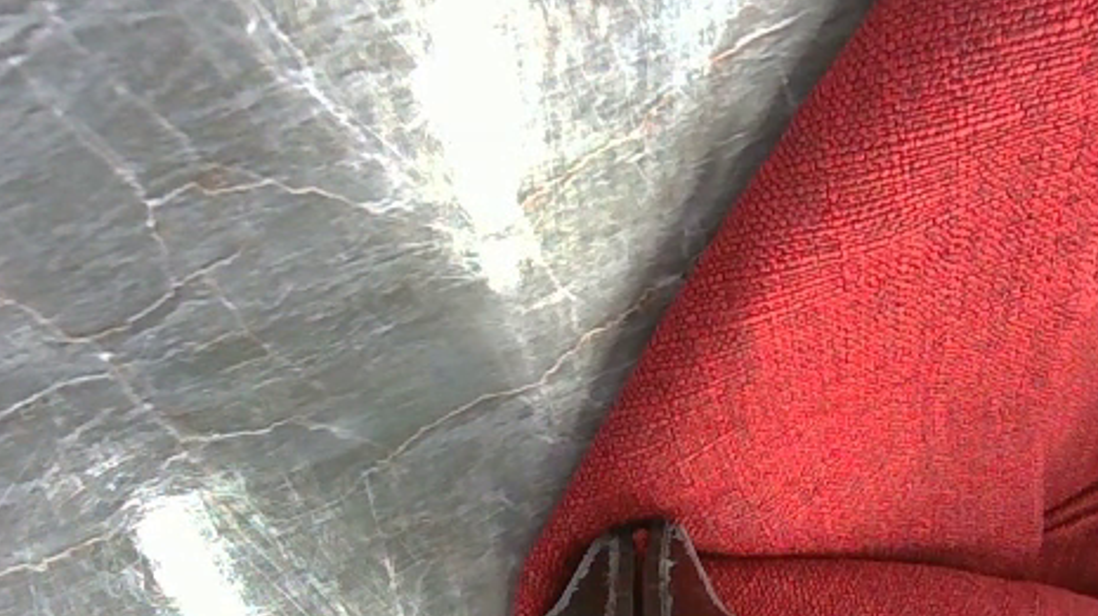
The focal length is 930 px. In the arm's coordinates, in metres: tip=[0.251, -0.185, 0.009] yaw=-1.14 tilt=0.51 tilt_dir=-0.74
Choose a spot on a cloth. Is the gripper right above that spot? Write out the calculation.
Cloth: at (1033, 329)
Spot straight below the gripper: (630, 528)
Gap right in the image ~ 0.075 m
Gap up in the image ~ 0.020 m
Image right, in the arm's axes = (cos(yaw), sin(yaw)) = (cos(-1.14), sin(-1.14)) = (0.418, -0.909)
Image up, in the arm's axes = (-sin(yaw), cos(yaw)) = (0.909, 0.418)
Move = gap right * image right + gap up * image up = 0.075 * (0.418, -0.909) + 0.020 * (0.909, 0.418) = (0.050, -0.060) m
Goal = tip + move = (0.251, -0.185) + (0.050, -0.060) = (0.301, -0.245) m
Distance to move = sqrt(0.050**2 + (-0.060)**2) = 0.078 m
Lined up (within 0.02 m)? 0.078 >= 0.02, so no
